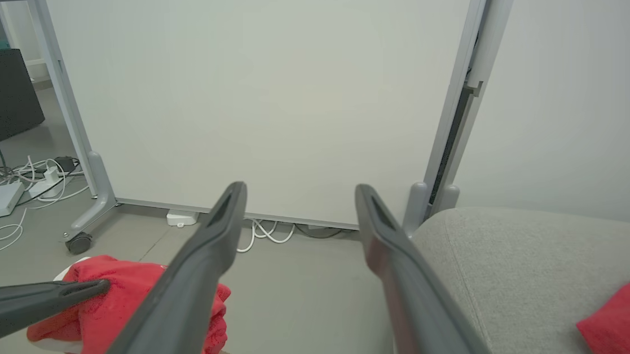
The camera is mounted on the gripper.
Relative to the camera, the spot at pixel <66, 305> sits at a depth of 169 millimetres.
Looking at the spot at pixel <412, 208> and the spot at pixel <582, 20>, the camera sits closer to the spot at pixel <582, 20>.
From the viewpoint of this photo, the spot at pixel <579, 248> is 350 millimetres away.
Taking depth into account, the spot at pixel <17, 192> and the spot at pixel <582, 20> are 1762 millimetres apart.
The range from the camera to the spot at pixel <196, 254> is 72 millimetres.
The camera sees the spot at pixel <60, 78> at a depth of 695 millimetres.
